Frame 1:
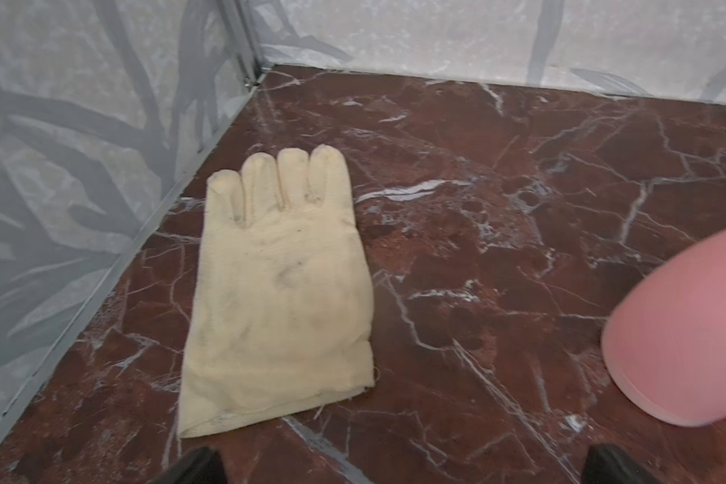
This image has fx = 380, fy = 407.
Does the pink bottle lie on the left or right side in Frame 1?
right
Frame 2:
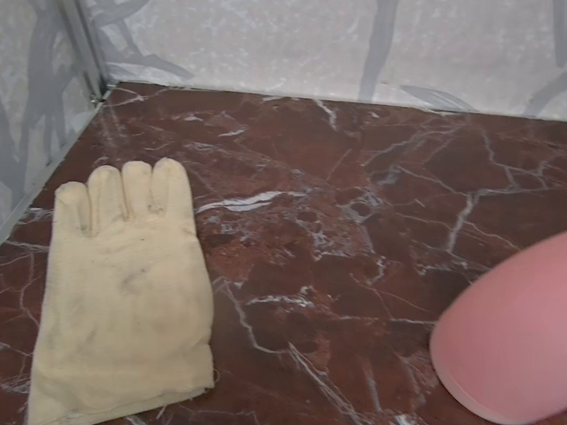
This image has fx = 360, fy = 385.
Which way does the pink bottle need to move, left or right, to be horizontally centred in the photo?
left
